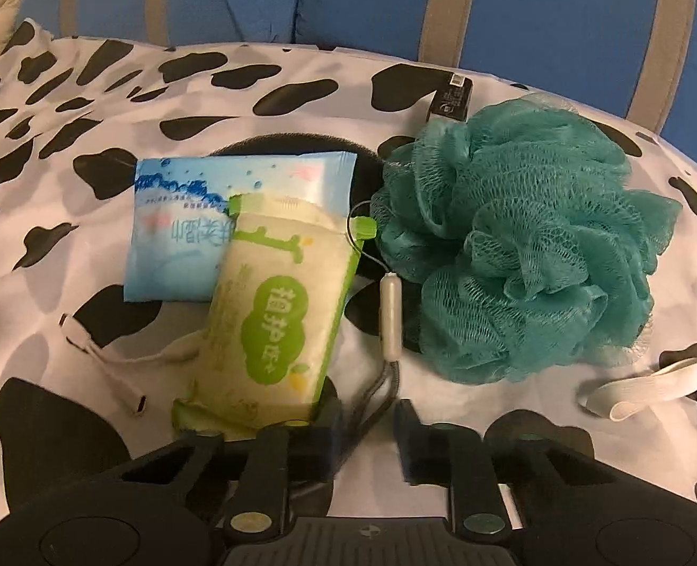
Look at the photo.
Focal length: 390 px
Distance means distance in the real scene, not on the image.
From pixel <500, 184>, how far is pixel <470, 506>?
Roughly 0.102 metres.
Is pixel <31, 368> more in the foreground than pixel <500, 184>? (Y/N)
N.
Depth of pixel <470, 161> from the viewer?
Roughly 0.136 metres.
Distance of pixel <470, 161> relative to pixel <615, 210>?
Roughly 0.055 metres.
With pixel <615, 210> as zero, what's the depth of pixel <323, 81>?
Roughly 0.253 metres.
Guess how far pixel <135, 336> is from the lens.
Roughly 0.183 metres.
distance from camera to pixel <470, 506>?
Roughly 0.057 metres.
